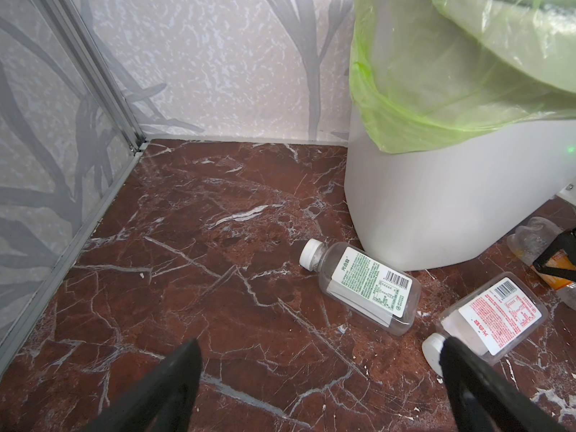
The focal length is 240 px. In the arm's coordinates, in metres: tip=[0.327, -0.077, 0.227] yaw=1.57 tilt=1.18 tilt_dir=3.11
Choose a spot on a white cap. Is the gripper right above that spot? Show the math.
White cap: at (314, 243)
Where the gripper would land: (302, 409)
Gap right in the image ≈ 0.008 m
Gap up in the image ≈ 0.167 m
Image right, in the arm's axes = (cos(yaw), sin(yaw)) = (cos(1.57), sin(1.57)) = (0.001, 1.000)
Image up, in the arm's axes = (-sin(yaw), cos(yaw)) = (-1.000, 0.001)
Move = gap right × image right + gap up × image up = 0.008 × (0.001, 1.000) + 0.167 × (-1.000, 0.001) = (-0.167, 0.008) m
Target = tip + move = (0.327, -0.077) + (-0.167, 0.008) = (0.160, -0.069) m
Length of the move = √((-0.167)² + 0.008²) = 0.167 m
Lined up (within 0.02 m)? 0.167 ≥ 0.02, so no
